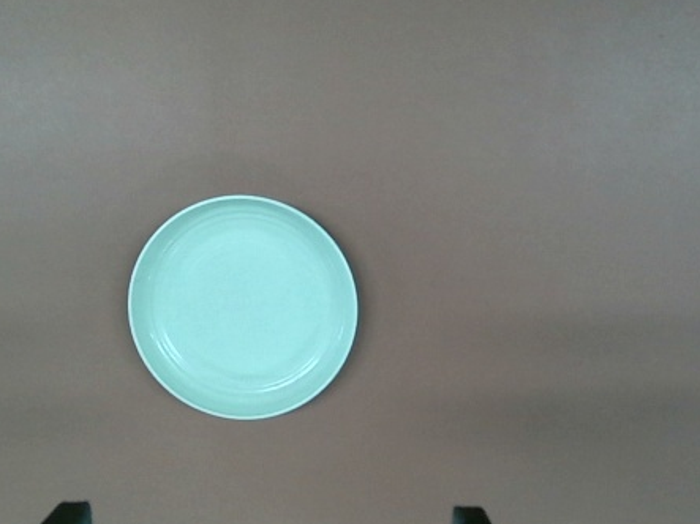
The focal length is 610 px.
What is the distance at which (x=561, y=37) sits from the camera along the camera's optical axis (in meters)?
0.53

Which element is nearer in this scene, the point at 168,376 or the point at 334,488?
the point at 168,376

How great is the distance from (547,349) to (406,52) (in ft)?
0.95

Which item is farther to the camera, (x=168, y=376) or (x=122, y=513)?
(x=122, y=513)

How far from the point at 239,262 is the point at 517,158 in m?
0.26

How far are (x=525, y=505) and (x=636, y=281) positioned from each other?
0.23 m

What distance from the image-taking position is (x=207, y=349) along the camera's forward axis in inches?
21.51

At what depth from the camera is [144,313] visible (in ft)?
1.74

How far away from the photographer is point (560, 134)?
0.54 m

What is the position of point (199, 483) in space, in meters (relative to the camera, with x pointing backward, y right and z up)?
(-0.571, -0.145, -0.214)

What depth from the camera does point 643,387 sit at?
1.858 ft

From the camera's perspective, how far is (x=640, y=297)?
0.56 m

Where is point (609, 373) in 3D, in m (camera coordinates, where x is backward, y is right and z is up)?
(-0.564, 0.236, -0.102)

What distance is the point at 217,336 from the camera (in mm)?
545

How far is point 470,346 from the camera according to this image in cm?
55.7

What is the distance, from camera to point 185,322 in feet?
1.78

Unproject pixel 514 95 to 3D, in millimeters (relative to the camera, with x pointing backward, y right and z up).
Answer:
(-530, 138, 140)

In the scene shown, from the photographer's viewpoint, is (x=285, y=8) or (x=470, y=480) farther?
(x=470, y=480)

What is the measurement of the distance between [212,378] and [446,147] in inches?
11.45

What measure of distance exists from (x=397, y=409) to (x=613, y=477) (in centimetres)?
21.7

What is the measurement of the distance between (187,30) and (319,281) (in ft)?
0.79
